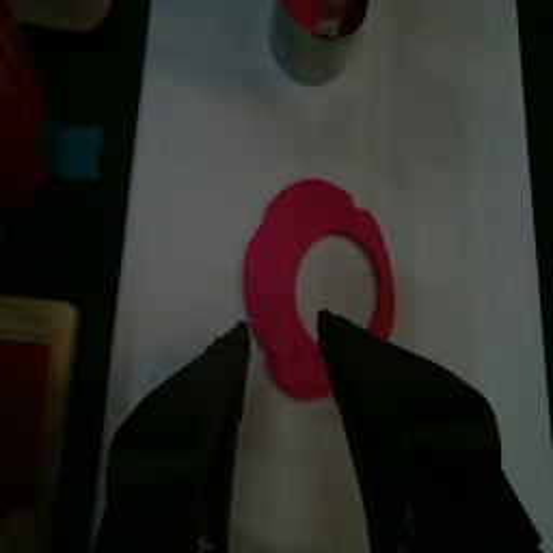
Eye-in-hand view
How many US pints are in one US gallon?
8 pints

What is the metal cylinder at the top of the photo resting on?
The white surface

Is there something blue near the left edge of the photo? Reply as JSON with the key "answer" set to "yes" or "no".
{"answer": "yes"}

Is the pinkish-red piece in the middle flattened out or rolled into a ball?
It is flattened out.

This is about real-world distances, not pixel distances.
How long would a straight line from pixel (100,340) to pixel (268,528) be?
~12.7 centimetres

Give me the depth of the white cutting board at (193,195).
~21.5 centimetres

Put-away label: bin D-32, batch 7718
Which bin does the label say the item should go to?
Bin D-32

Let me check the distance from pixel (504,245) to the white cutting board at (193,195).
~22.8 centimetres

